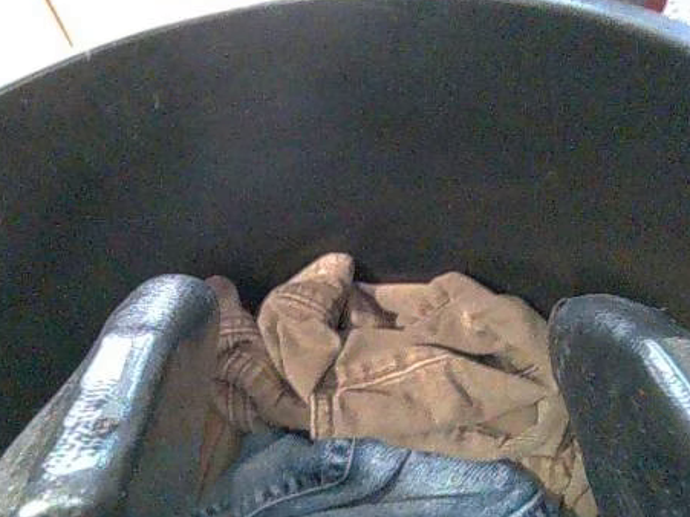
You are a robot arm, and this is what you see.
the tan garment seen at (418, 358) further than 200 millimetres from cam
(yes/no) Answer: yes
What is the distance between the spot at pixel (289, 149) and the spot at pixel (403, 490), measured point to point? Answer in a sentence. Answer: distance from the spot at pixel (289, 149) to the spot at pixel (403, 490) is roughly 155 millimetres
Which has more distance from the camera: the spot at pixel (289, 149) or the spot at pixel (479, 51)? Answer in a sentence. Answer: Looking at the spot at pixel (479, 51) and the spot at pixel (289, 149), the one further back is the spot at pixel (289, 149).
Please tell me the depth of the spot at pixel (403, 490) as seen from the camera. Answer in a sentence. Answer: Looking through the camera, the spot at pixel (403, 490) is about 265 millimetres away.
How far is the spot at pixel (493, 63) from the tan garment seen at (418, 358)? Answer in a sentence. Answer: The spot at pixel (493, 63) and the tan garment seen at (418, 358) are 127 millimetres apart.
So how far away from us is the spot at pixel (551, 127) in this picture? Answer in a sentence. Answer: From where the picture was taken, the spot at pixel (551, 127) is about 214 millimetres away.
Is the gap between the camera and the spot at pixel (676, 476) smaller than 30 millimetres? (yes/no) Answer: no
Report the point-to-point distance between the spot at pixel (676, 476) and the spot at pixel (551, 127). Answer in a sentence. Answer: distance from the spot at pixel (676, 476) to the spot at pixel (551, 127) is roughly 165 millimetres
